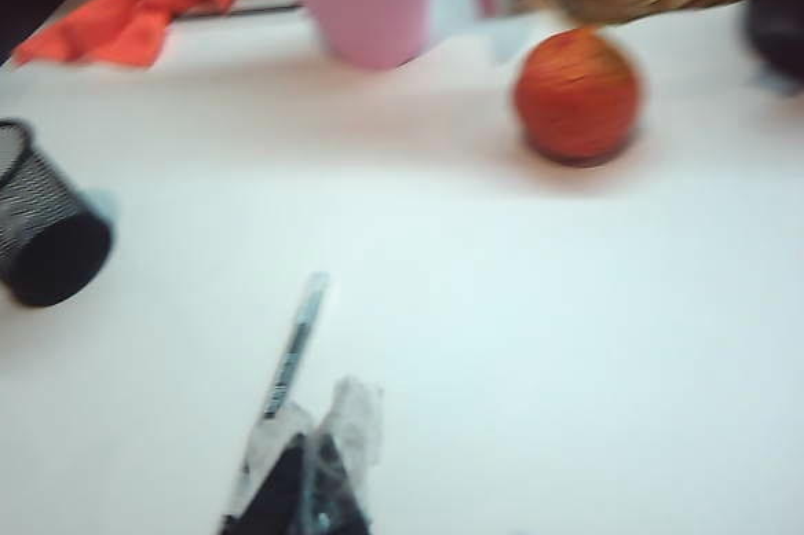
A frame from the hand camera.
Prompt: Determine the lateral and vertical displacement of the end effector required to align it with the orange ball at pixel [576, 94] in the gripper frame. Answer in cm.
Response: right by 11.4 cm; down by 4.5 cm

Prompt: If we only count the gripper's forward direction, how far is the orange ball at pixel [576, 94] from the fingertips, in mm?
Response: 260 mm

